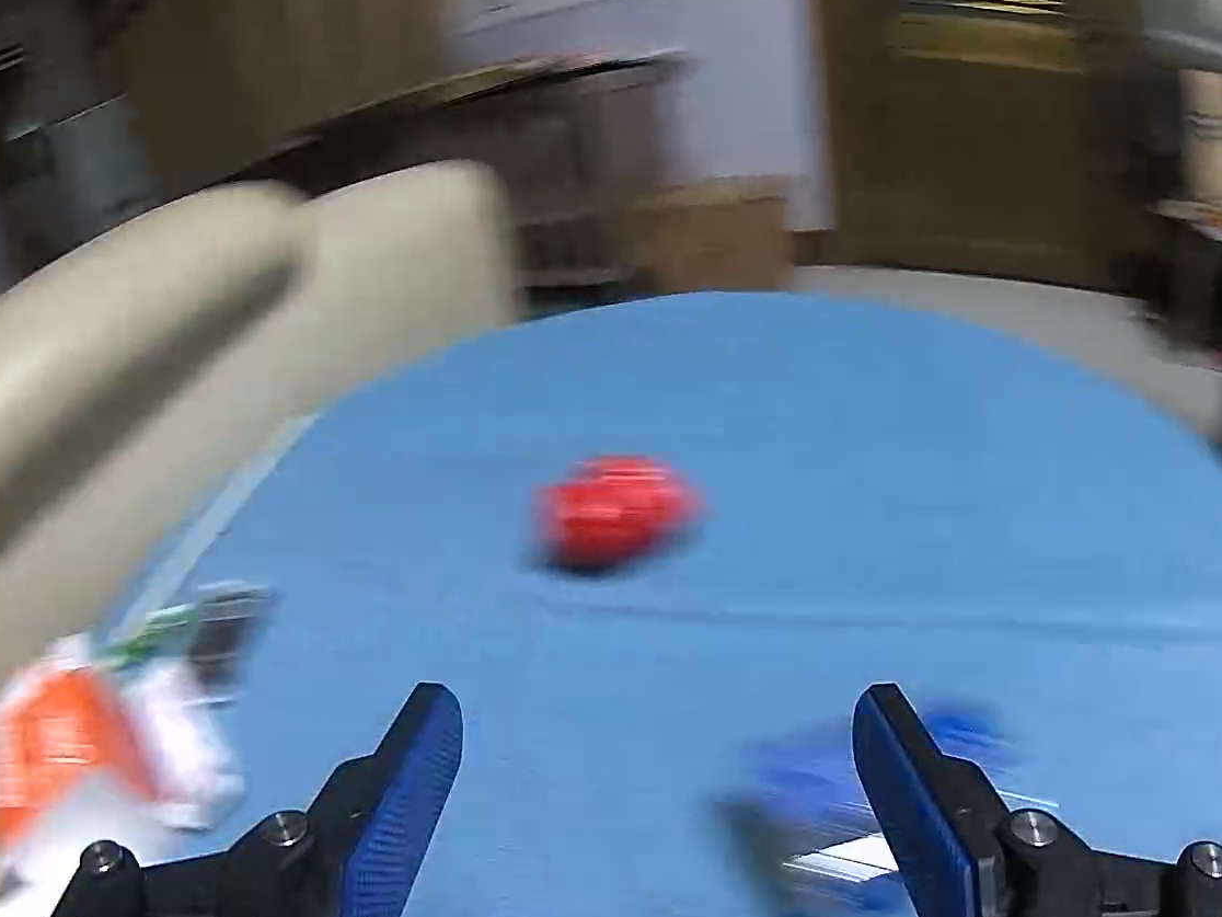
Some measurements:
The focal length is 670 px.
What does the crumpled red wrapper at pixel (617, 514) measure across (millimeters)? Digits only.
82

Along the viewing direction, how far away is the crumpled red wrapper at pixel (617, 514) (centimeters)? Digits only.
36

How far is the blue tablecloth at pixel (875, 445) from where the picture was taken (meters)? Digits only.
0.43

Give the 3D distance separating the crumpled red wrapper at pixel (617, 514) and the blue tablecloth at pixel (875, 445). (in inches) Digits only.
7

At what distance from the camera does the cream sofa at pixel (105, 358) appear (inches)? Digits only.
15

